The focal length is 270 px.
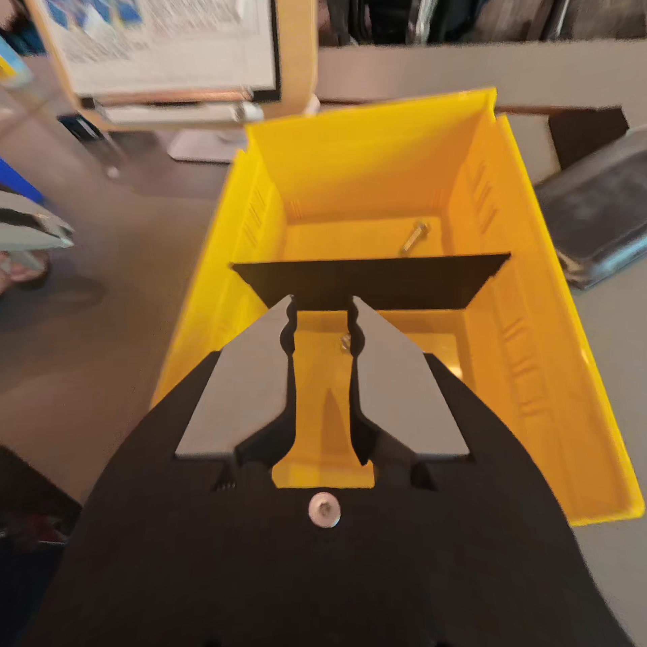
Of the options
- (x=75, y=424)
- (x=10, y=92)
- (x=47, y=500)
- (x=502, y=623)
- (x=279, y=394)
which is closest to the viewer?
(x=502, y=623)

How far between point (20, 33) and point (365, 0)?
4.128 metres

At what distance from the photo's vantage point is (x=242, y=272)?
0.217m

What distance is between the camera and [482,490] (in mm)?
57

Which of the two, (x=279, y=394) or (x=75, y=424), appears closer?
(x=279, y=394)

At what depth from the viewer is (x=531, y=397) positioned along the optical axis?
15.2 cm

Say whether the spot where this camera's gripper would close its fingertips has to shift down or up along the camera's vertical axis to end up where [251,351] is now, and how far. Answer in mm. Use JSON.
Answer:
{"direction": "down", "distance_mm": 24}

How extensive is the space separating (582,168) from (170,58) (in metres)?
0.454

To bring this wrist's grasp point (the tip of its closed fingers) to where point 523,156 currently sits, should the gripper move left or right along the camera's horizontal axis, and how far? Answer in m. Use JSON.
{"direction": "right", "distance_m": 0.234}

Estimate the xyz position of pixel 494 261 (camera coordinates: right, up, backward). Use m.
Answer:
(0.113, 0.041, -0.180)

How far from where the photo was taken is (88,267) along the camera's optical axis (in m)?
0.363

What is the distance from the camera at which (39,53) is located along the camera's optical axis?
293.1 centimetres

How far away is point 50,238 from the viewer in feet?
0.856

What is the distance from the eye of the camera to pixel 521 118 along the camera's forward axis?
1.131 ft

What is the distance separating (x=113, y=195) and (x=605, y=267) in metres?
0.620

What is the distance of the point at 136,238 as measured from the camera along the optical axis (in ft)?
1.219

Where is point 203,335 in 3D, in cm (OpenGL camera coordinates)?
(-8.1, -0.8, -18.3)

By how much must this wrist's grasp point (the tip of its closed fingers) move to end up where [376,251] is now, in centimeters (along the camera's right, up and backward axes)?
(5.7, 6.4, -14.0)

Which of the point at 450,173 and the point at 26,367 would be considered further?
the point at 26,367

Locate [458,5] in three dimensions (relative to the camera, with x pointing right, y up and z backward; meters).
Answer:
(0.522, 1.235, -1.053)

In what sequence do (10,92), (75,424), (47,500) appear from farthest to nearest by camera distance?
(10,92)
(47,500)
(75,424)

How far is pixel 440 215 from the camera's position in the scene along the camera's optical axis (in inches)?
11.70

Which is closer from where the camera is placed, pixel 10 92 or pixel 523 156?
pixel 523 156

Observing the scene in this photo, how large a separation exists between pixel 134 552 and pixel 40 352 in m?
0.399

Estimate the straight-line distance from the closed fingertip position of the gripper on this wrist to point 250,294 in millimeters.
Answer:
107

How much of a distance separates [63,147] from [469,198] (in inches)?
28.64

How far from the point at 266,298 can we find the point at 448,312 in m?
0.168
